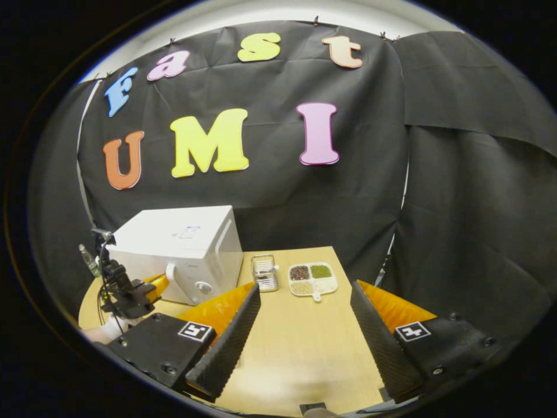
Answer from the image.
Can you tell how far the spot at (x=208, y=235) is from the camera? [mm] Somewhere near 454mm.
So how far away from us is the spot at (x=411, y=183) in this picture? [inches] It's roughly 29.1in from the lens.
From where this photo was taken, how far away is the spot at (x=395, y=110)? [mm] It's 641mm away.
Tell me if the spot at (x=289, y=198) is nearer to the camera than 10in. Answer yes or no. no
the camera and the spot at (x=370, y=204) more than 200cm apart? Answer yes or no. no
